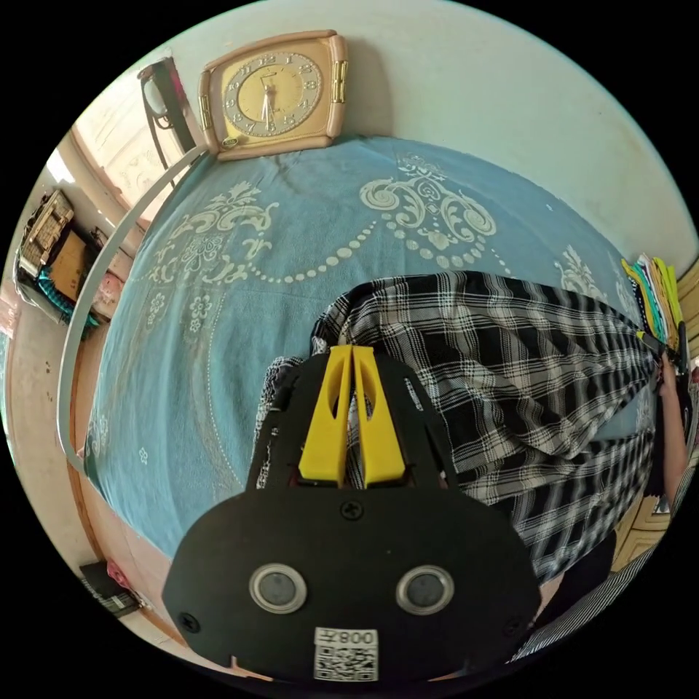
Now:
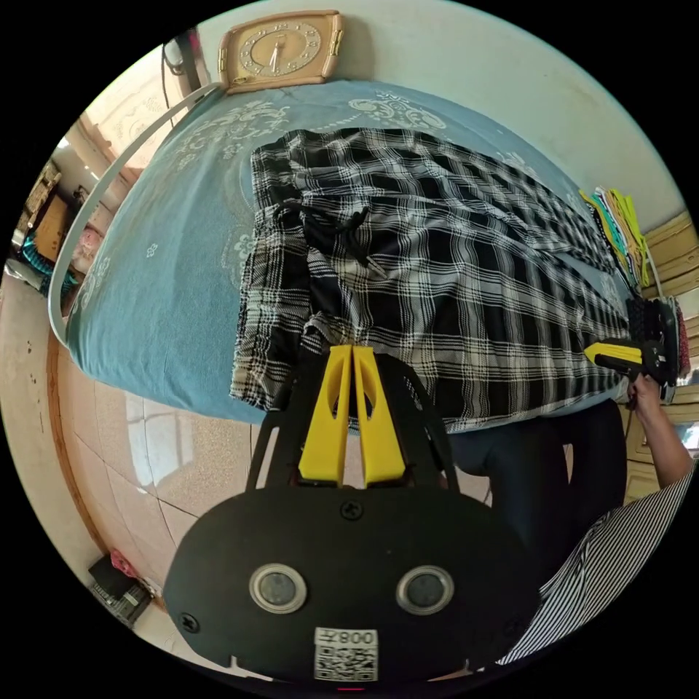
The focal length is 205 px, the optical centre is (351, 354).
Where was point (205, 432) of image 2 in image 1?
hidden
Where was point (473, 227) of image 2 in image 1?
[500, 482]
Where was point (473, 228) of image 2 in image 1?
[499, 485]
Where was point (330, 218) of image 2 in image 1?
hidden
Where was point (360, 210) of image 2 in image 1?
hidden
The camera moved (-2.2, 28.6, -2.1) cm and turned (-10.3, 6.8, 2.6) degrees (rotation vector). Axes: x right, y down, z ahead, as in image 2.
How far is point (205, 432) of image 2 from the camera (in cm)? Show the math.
Match in image 1: hidden, so can't triangulate
Depth by eye ≈ 70.0 cm
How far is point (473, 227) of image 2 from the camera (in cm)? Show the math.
Match in image 1: (500, 482)
Lens distortion: too large to triangulate
Depth by eye ≈ 23.0 cm
